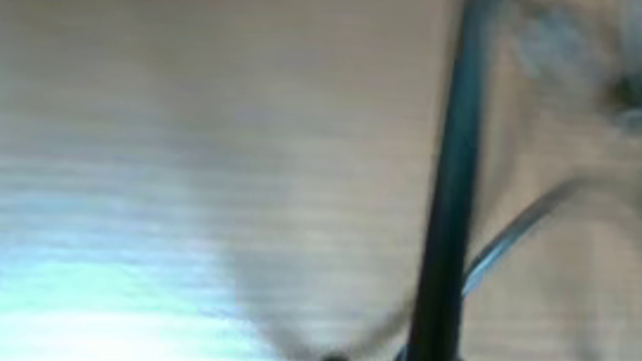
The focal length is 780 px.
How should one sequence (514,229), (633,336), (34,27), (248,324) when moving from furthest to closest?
(633,336)
(514,229)
(248,324)
(34,27)

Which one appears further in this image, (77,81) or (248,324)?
(248,324)

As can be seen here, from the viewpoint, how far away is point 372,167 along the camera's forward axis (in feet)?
0.714

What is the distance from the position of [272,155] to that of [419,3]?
6.0 centimetres

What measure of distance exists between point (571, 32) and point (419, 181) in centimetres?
6.8

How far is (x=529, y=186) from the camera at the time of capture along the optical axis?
23.5cm

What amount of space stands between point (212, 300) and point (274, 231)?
2.4 cm

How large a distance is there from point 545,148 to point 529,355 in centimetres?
6.6

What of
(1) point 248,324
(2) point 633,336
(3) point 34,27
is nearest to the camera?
(3) point 34,27

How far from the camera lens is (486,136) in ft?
0.747

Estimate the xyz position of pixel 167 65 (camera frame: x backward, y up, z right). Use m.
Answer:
(-0.196, 0.029, -0.038)

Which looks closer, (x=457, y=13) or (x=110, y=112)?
(x=110, y=112)

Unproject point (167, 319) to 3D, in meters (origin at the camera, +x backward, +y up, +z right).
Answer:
(-0.206, -0.035, -0.039)

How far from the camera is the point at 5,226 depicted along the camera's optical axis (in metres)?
0.190

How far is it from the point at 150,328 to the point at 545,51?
0.138 meters

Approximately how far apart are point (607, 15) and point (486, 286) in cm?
9.3

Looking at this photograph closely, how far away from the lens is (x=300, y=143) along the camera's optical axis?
210 millimetres

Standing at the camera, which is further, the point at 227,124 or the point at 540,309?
the point at 540,309

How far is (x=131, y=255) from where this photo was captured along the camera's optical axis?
0.201m

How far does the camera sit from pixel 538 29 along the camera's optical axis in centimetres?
22.8

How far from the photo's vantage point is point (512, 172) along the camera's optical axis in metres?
0.232

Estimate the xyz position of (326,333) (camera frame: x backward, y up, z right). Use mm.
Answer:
(-221, -43, 2)

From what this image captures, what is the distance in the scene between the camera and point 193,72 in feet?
0.651
